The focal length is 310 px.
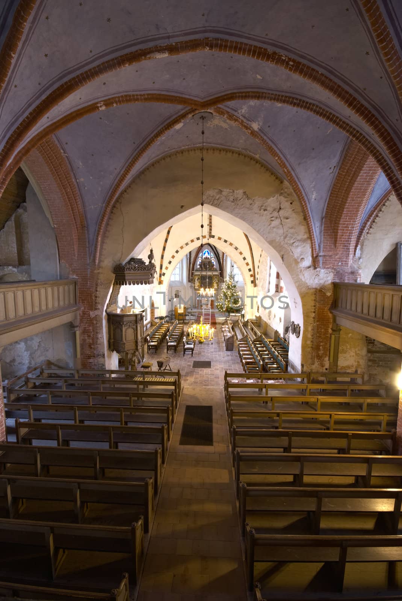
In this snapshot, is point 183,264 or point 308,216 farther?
point 183,264

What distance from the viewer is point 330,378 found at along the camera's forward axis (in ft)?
30.9

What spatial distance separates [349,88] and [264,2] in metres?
2.06

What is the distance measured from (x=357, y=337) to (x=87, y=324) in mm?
9288

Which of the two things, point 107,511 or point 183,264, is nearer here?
point 107,511

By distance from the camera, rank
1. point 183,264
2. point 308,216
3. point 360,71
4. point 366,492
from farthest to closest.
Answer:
point 183,264
point 308,216
point 360,71
point 366,492

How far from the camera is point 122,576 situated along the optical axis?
3.04 metres

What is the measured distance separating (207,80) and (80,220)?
5.78 m

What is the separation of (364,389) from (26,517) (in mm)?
7835

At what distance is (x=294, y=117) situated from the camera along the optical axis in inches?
334

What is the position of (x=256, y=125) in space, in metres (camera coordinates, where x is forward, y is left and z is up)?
(8.95, -1.60, 5.02)

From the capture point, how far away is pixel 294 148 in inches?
363

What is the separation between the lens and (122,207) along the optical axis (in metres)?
10.9

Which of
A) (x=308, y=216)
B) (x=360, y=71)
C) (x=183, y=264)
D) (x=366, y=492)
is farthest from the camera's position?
(x=183, y=264)

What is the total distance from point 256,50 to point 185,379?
10.3 metres

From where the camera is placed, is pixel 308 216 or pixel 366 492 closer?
pixel 366 492

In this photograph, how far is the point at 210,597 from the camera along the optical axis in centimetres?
338

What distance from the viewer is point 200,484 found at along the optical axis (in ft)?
17.5

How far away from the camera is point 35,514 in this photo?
4.29 metres

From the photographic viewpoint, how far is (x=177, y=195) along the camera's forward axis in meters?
11.0

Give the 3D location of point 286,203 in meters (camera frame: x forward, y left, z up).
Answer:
(10.71, -2.93, 3.34)

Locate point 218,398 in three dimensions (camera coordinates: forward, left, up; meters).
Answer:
(9.62, -0.53, -3.03)

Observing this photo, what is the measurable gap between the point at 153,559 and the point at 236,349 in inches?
557
